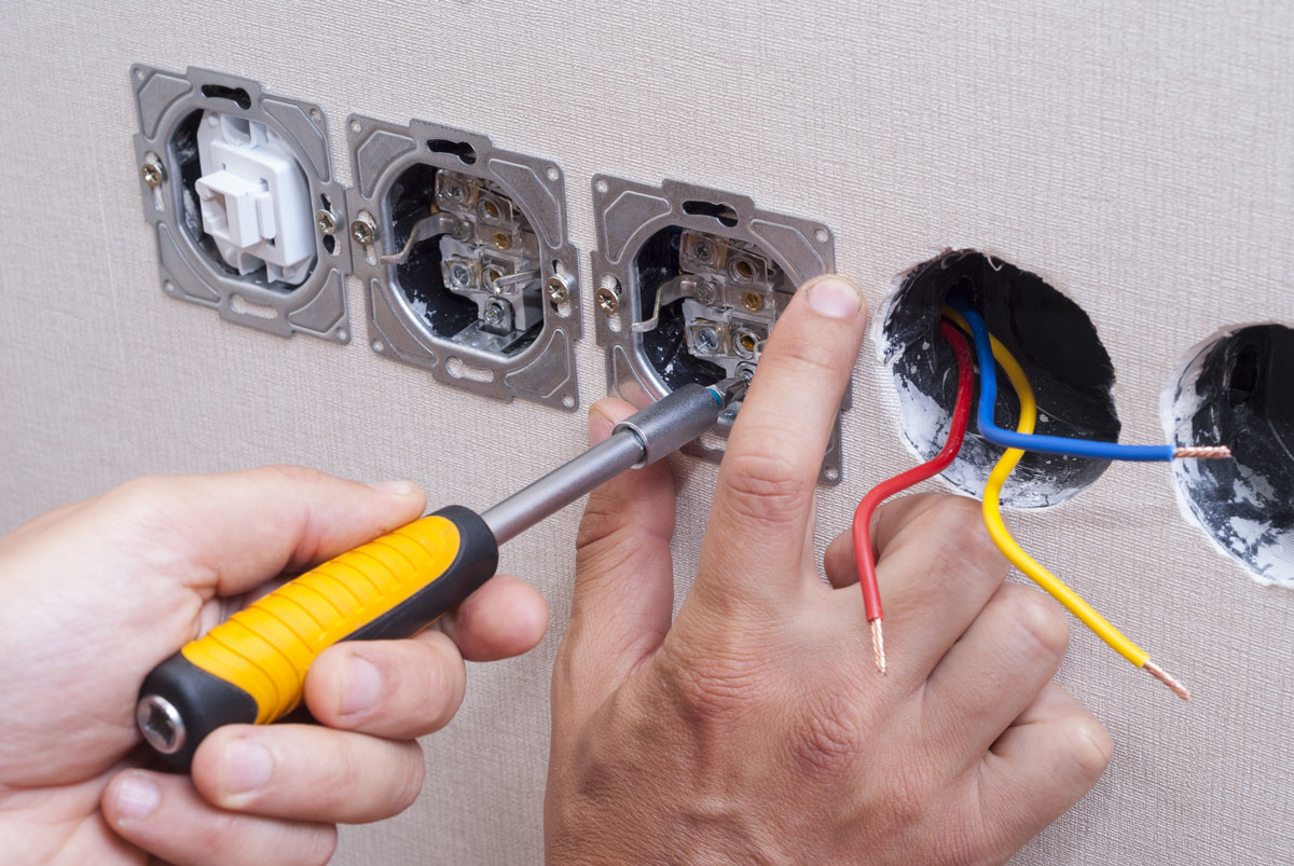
To pick up the screwdriver at x=383, y=586, how wide is it across?
1.1 in.

Please, the length of the screwdriver at x=383, y=586?
7.3 in.

